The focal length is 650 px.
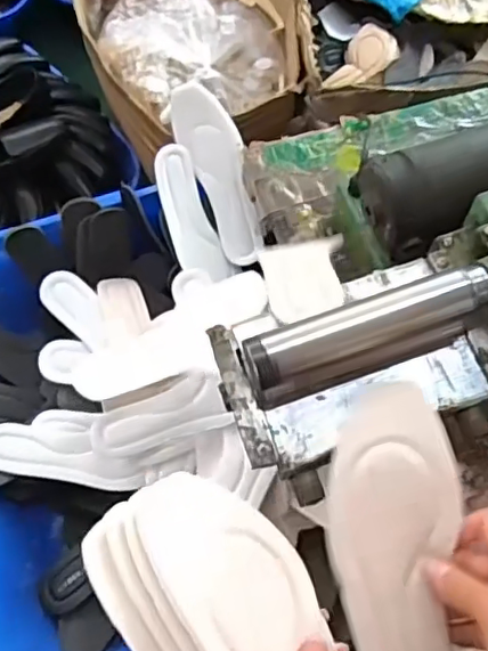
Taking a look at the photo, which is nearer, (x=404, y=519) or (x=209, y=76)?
(x=404, y=519)

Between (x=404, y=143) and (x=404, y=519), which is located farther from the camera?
(x=404, y=143)

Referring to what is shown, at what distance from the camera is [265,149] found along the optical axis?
0.803 metres

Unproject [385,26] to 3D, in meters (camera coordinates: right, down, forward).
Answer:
(0.293, -0.617, 1.302)

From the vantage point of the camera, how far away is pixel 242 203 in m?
0.890

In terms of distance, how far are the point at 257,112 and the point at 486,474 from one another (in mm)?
789

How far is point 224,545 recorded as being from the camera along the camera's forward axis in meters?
0.356

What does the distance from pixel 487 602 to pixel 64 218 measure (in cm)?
70.8

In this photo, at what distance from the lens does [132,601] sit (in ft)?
1.115

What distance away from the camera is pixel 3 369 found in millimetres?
891

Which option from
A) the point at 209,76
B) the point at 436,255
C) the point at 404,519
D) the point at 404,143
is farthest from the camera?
the point at 209,76

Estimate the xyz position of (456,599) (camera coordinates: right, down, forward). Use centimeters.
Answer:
(12.3, 15.7, 37.8)

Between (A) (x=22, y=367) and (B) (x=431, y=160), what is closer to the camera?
(B) (x=431, y=160)

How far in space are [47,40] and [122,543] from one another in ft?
5.418

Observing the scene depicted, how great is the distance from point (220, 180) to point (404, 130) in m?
0.252

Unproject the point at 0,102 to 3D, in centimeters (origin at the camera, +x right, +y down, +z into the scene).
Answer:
(-48.1, -44.4, 128.4)

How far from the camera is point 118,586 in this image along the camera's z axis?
34.3 cm

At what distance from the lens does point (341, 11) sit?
134.0cm

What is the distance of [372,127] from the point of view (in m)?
0.809

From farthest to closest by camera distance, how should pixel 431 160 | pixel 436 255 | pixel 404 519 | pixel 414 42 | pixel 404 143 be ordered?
pixel 414 42, pixel 404 143, pixel 431 160, pixel 436 255, pixel 404 519

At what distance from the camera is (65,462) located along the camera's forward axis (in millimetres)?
793

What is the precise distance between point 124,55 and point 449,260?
3.038 ft

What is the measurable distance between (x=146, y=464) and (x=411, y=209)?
43.4cm
